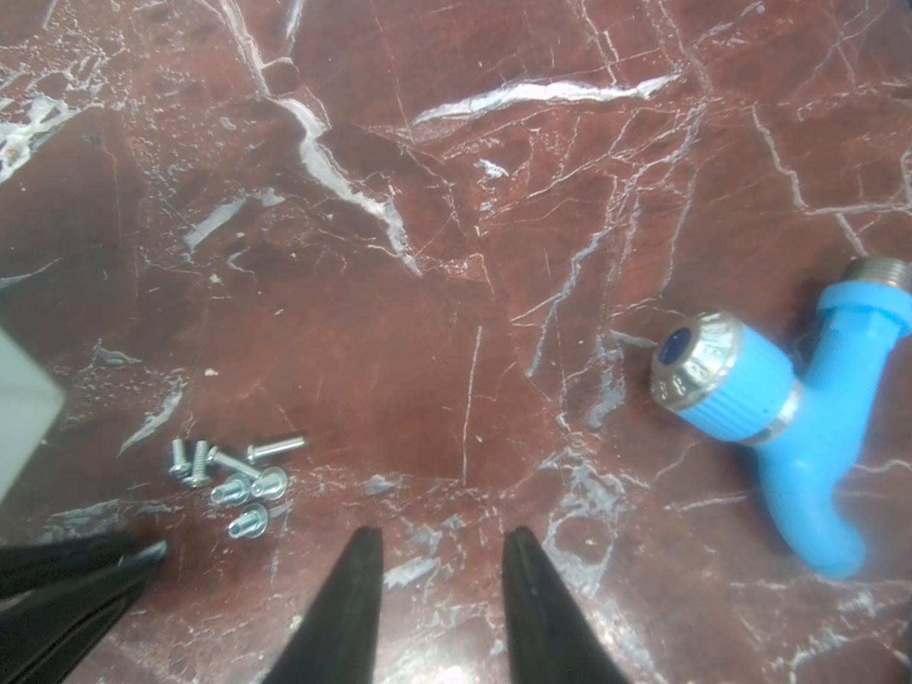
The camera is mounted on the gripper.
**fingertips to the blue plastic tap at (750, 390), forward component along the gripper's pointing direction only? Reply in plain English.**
Ignoring sideways offset, the blue plastic tap at (750, 390) is ahead of the fingertips along the tool axis by 1.9 in.

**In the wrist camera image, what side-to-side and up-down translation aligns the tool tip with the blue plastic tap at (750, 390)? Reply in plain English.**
To line the gripper up with the blue plastic tap at (750, 390), it should move 3.9 in to the right and 0.3 in up.

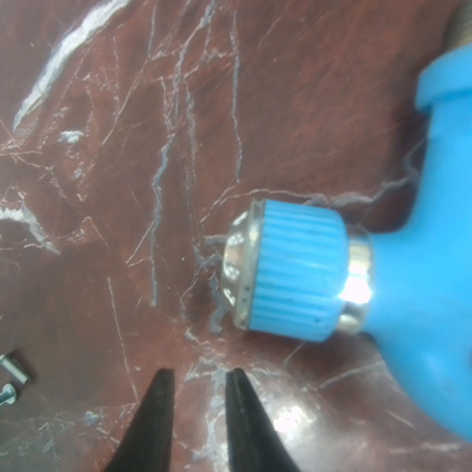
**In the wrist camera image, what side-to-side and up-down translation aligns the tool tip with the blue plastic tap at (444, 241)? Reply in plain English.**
To line the gripper up with the blue plastic tap at (444, 241), it should move 2.4 in to the right and 2.1 in up.

